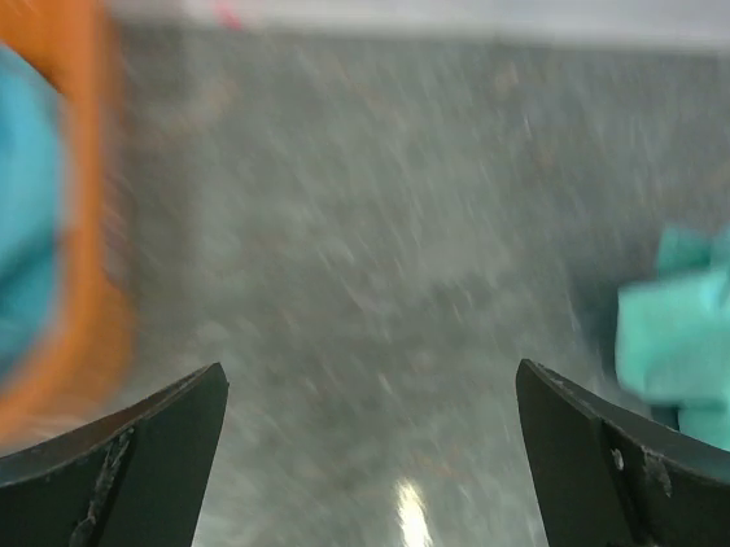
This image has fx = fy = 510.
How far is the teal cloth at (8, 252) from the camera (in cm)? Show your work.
Physical size ≈ 19.6 cm
Opposite edges: (8, 49), (8, 372)
Size in pixels = 372 - 49 = 323 px
Depth = focal length * physical size / size in pixels = 510 * 19.6 / 323 = 30.9 cm
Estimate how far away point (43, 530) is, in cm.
6.8
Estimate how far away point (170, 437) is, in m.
0.109
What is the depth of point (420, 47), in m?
0.454
